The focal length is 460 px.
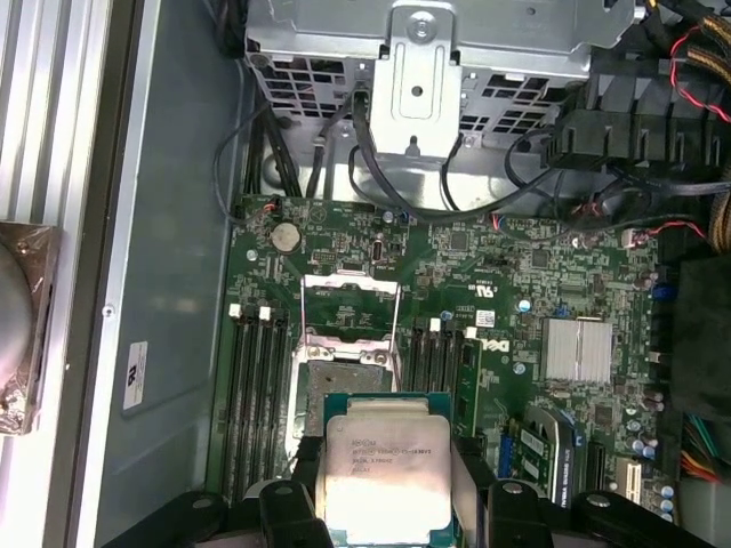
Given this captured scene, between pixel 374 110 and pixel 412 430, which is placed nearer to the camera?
pixel 412 430

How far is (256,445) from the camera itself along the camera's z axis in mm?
313

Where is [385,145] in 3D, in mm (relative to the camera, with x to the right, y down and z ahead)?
(12, -72, 245)

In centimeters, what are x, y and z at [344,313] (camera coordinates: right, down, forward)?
(-1.3, 2.4, 32.0)

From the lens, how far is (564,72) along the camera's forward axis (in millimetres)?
250

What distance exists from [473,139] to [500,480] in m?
0.279

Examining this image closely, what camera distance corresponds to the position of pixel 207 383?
12.06 inches

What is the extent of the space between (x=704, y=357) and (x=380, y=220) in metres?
0.217

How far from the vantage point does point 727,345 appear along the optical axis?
9.84 inches

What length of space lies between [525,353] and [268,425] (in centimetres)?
18.5

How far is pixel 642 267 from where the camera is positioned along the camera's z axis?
12.59 inches

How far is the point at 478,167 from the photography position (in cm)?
34.0

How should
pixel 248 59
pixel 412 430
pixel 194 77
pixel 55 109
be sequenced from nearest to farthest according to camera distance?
pixel 412 430 < pixel 194 77 < pixel 248 59 < pixel 55 109

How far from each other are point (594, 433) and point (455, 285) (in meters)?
0.141

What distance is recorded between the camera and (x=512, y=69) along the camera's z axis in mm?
250

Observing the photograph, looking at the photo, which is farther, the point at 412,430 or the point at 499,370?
the point at 499,370

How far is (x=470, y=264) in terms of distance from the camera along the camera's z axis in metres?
0.322

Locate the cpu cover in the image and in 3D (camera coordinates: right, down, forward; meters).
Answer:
[348,306], at (-0.010, 0.019, 0.320)
